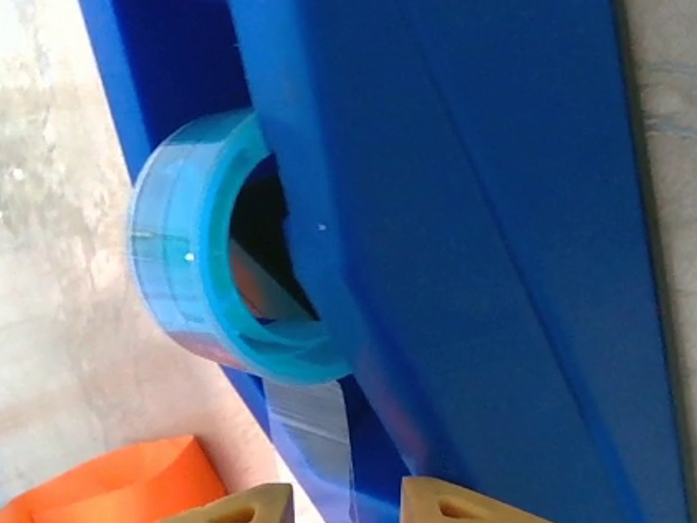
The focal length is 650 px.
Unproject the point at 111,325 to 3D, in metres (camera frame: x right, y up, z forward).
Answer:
(-0.121, -0.033, 0.332)

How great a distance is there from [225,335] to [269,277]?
1.0cm

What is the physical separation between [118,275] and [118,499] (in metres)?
0.111

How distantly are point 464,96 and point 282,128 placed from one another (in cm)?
2.4

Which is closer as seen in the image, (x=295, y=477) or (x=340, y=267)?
(x=340, y=267)

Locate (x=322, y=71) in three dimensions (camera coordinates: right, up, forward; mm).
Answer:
(-3, 20, 70)

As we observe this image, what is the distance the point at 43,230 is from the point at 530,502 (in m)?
0.352

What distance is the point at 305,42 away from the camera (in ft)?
0.226

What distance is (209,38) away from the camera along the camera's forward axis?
0.104m

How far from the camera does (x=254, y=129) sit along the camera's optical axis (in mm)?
78

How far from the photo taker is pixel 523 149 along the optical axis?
8.9 cm

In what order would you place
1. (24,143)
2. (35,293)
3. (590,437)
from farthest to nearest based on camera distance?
(35,293)
(24,143)
(590,437)

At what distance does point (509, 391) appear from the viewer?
89 millimetres

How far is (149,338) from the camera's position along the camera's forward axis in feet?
0.981

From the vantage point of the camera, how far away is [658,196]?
112mm

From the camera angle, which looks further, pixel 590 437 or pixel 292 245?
pixel 590 437

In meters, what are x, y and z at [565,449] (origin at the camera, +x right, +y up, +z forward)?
(0.032, -0.028, 0.096)

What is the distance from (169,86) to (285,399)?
5.2 cm

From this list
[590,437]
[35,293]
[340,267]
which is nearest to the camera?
[340,267]

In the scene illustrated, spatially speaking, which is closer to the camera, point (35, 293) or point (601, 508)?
point (601, 508)

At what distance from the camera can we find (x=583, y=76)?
0.097 m

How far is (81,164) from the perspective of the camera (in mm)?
304

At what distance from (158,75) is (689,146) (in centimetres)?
8.6
